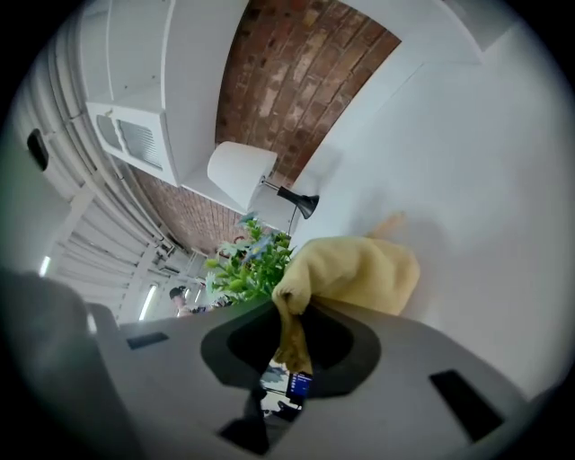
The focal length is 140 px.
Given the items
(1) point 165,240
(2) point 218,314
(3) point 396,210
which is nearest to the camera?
(2) point 218,314

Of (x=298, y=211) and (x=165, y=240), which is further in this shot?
(x=165, y=240)

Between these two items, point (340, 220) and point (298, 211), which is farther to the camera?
point (298, 211)

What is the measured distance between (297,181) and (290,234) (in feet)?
0.816

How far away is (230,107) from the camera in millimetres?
433

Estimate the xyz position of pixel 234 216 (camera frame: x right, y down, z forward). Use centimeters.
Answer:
(-51.0, -11.4, 115.3)

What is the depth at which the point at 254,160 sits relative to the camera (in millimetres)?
351

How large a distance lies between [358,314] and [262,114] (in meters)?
0.658

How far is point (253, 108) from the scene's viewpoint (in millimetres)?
430

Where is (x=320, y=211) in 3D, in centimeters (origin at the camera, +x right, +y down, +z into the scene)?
(8.9, -5.3, 40.9)

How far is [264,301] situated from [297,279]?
0.028 metres

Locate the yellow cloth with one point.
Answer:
(359, 274)

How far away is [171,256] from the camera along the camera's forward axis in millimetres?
2563

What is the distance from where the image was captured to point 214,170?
35.3 cm

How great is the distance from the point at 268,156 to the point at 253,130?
289mm

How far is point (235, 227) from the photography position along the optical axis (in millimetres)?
1328

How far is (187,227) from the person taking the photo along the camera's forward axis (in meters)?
1.759

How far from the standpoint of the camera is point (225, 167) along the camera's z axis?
0.348m
